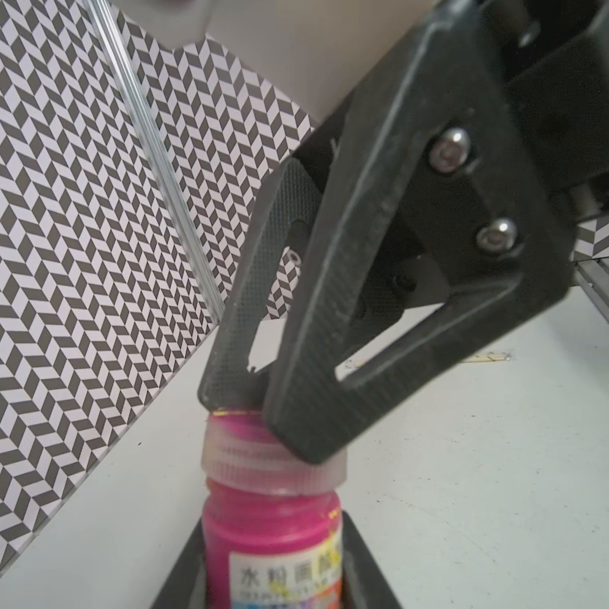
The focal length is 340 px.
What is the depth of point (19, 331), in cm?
46.8
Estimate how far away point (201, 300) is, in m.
0.819
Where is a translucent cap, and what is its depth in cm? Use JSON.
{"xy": [246, 460], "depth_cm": 7.2}
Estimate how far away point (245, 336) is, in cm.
9.9
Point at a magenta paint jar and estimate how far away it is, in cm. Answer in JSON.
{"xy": [273, 514], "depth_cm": 7.0}
